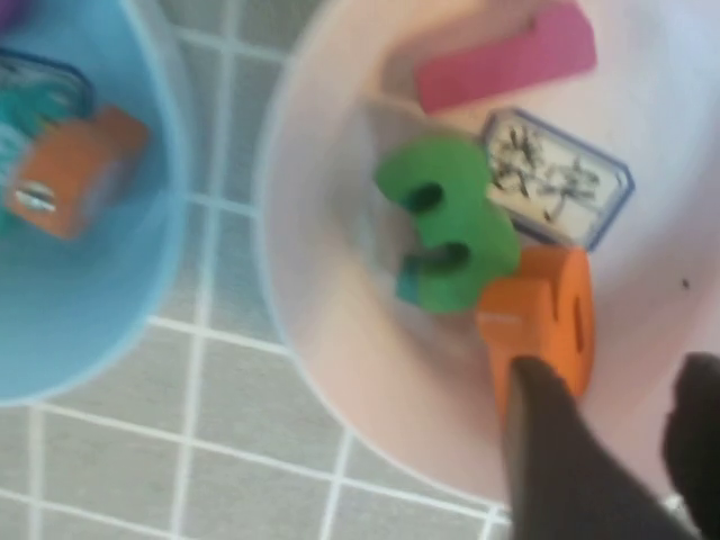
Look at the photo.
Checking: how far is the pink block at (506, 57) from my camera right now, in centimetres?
15 cm
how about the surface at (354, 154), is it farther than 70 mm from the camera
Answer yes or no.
Yes
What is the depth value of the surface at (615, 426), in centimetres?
16 cm
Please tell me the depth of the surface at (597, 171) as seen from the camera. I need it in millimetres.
166 mm
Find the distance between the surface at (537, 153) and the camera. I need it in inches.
7 in
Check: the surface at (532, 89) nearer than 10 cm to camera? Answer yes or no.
No
